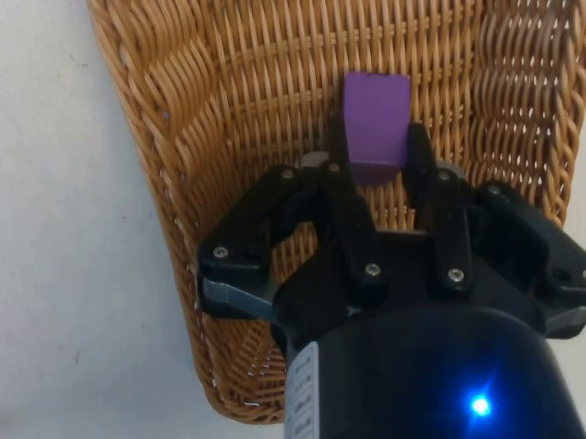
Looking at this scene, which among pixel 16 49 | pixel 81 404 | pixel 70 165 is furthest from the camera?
pixel 81 404

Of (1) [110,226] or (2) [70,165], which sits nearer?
(2) [70,165]

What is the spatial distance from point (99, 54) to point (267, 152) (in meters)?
0.09

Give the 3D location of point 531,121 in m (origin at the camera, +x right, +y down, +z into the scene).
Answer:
(0.110, -0.050, 0.261)

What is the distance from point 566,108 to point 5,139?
0.26 meters

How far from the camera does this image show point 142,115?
0.728 ft

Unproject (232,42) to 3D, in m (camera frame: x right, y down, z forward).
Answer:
(-0.029, -0.086, 0.258)

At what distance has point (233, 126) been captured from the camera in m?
0.28

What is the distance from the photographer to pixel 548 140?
10.12 inches

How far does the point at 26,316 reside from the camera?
0.34 meters

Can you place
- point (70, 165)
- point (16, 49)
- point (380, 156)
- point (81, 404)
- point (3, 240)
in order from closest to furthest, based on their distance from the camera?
point (380, 156) < point (16, 49) < point (70, 165) < point (3, 240) < point (81, 404)

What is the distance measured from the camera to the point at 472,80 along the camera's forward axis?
287 millimetres

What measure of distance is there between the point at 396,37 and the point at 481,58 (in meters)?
0.04

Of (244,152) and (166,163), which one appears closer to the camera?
(166,163)

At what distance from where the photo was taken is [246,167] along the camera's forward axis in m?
0.29

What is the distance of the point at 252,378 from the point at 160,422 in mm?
123

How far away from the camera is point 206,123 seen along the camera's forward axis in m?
0.26

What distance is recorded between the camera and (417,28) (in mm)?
268

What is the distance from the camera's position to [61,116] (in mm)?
278

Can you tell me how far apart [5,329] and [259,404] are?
0.541 ft

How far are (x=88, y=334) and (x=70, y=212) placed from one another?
9.2cm

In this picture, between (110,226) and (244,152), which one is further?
(110,226)

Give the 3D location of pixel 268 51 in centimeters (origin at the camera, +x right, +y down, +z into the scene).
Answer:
(-1.2, -8.4, 26.2)
